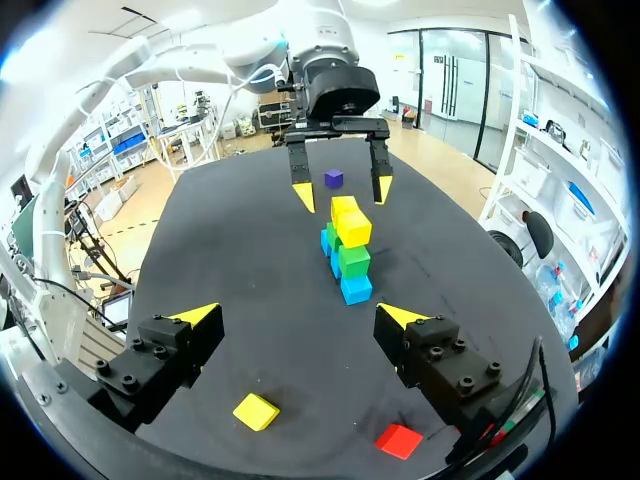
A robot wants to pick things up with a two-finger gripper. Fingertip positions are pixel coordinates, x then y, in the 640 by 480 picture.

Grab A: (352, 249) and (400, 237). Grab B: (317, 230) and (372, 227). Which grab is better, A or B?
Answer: B

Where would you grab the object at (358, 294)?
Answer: [[324, 245], [374, 231]]

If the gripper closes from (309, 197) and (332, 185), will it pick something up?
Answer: No

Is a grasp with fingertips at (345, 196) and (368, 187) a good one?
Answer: No

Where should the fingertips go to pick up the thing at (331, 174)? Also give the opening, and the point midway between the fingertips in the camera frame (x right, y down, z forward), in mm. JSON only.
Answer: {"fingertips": [[324, 176], [345, 188]], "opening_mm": 73, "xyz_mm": [62, -114, 462]}

